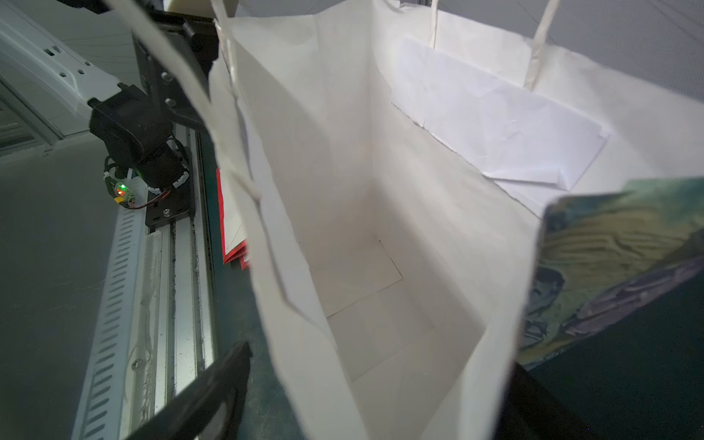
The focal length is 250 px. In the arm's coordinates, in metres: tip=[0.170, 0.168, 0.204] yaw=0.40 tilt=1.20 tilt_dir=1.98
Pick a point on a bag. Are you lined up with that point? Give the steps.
Bag: at (397, 269)
Where the gripper would land, going straight down: (368, 417)
Error right in the image ≈ 0.041 m
Error up in the image ≈ 0.145 m
Image right, in the arm's axes = (cos(yaw), sin(yaw)) = (cos(0.40), sin(0.40)) = (0.921, 0.389)
Image up, in the arm's axes = (-sin(yaw), cos(yaw)) = (-0.389, 0.921)
Move = error right × image right + error up × image up = 0.041 × (0.921, 0.389) + 0.145 × (-0.389, 0.921) = (-0.019, 0.149) m
Target = tip + move = (0.170, 0.168) + (-0.019, 0.149) = (0.151, 0.317) m
Length of the move = √((-0.019)² + 0.149²) = 0.150 m
Lined up (within 0.02 m)? 0.150 ≥ 0.02, so no
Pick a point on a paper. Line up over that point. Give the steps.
Paper: at (531, 144)
Where the gripper would land, going straight down: (368, 417)
Error right in the image ≈ 0.084 m
Error up in the image ≈ 0.080 m
Image right, in the arm's axes = (cos(yaw), sin(yaw)) = (cos(0.40), sin(0.40)) = (0.921, 0.389)
Image up, in the arm's axes = (-sin(yaw), cos(yaw)) = (-0.389, 0.921)
Move = error right × image right + error up × image up = 0.084 × (0.921, 0.389) + 0.080 × (-0.389, 0.921) = (0.046, 0.106) m
Target = tip + move = (0.170, 0.168) + (0.046, 0.106) = (0.216, 0.274) m
Length of the move = √(0.046² + 0.106²) = 0.116 m
Lined up to begin with (within 0.02 m)? 0.116 ≥ 0.02, so no
